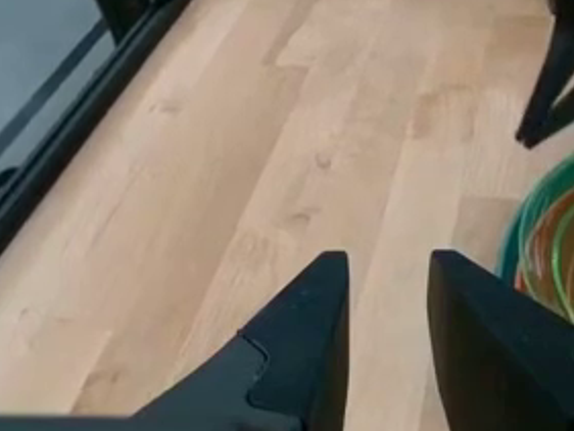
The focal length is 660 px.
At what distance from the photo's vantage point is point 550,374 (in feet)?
0.214

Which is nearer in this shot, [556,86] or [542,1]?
[556,86]

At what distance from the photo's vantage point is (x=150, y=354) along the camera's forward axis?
401mm

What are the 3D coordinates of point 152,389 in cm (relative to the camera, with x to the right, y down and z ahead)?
(-7.5, 9.8, 38.5)

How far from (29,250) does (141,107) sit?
0.159 m

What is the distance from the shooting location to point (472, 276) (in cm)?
9.3

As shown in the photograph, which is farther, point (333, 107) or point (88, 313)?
point (333, 107)

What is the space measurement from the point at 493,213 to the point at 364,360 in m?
0.131

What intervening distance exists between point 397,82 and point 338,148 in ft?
0.282

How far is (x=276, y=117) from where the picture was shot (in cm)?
52.6

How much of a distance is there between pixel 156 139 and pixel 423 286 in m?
0.256

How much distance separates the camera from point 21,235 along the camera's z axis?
49.1 centimetres

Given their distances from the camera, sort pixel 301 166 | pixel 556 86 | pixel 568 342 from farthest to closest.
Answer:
pixel 301 166
pixel 556 86
pixel 568 342

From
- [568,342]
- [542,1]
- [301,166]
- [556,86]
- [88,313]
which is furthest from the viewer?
[542,1]

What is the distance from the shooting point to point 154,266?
1.465ft

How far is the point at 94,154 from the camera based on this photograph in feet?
1.766

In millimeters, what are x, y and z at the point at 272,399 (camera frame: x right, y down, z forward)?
(-1, 17, 62)

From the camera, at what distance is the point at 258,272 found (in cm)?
42.5

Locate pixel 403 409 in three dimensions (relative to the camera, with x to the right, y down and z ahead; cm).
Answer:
(6.1, 10.0, 34.6)

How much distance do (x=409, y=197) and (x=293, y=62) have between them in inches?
7.69

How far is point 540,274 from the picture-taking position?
0.324 meters

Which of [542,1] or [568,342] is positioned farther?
[542,1]

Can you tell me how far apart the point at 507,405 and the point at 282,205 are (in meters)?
0.392
